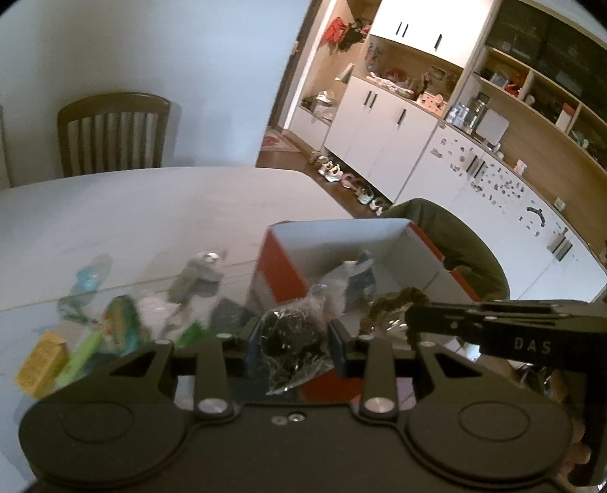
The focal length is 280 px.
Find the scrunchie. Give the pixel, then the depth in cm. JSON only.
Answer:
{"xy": [386, 306], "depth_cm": 19.8}

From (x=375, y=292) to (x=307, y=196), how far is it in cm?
28.7

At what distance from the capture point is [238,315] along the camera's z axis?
353mm

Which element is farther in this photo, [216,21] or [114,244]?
[216,21]

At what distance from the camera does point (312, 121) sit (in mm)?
2706

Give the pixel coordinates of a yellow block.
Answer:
(41, 358)

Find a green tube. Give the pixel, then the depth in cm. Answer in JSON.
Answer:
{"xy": [81, 356], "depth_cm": 22.1}

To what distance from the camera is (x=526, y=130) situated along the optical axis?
1.384 metres

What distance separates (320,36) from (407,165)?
1728 mm

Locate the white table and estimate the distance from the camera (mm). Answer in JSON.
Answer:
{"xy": [132, 212], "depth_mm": 414}

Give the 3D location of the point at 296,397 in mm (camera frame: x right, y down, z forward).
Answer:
(-3, 157, 296)

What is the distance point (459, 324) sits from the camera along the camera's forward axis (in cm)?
13.8

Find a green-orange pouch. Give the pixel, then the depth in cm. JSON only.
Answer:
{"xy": [122, 322], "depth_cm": 22.8}

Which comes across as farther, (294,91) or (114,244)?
(294,91)

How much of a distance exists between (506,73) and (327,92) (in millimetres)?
1805

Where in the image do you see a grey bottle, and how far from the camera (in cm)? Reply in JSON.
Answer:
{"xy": [193, 277], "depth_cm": 34.8}

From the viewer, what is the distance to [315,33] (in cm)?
225.9

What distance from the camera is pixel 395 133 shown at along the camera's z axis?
1993mm

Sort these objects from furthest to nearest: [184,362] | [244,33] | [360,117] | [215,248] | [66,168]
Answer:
[360,117]
[244,33]
[66,168]
[215,248]
[184,362]

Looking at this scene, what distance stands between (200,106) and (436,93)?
6.210 ft

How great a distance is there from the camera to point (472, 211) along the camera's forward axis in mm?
1650

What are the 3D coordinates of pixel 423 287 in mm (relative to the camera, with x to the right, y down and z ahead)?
(217, 48, 459)

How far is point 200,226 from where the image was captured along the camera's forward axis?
1.460ft
